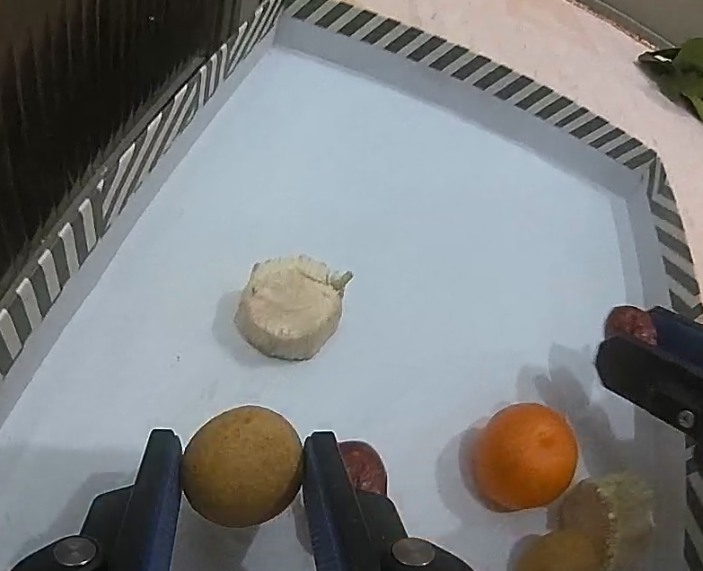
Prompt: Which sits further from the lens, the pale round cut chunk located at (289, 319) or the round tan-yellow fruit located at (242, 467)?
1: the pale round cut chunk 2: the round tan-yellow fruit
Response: 1

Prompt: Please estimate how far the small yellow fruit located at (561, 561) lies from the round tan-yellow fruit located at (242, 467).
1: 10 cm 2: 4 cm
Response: 1

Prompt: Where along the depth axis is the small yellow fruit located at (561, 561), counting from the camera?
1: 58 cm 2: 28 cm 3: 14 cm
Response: 3

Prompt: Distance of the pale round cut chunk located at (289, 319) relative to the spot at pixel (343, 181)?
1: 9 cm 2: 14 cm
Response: 1

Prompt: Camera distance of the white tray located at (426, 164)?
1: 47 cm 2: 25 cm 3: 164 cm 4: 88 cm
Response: 2

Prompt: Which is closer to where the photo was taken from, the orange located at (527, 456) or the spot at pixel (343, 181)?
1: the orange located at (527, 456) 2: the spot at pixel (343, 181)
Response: 1

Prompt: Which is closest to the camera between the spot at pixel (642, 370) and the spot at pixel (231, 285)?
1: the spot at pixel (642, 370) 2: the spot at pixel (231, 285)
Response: 1

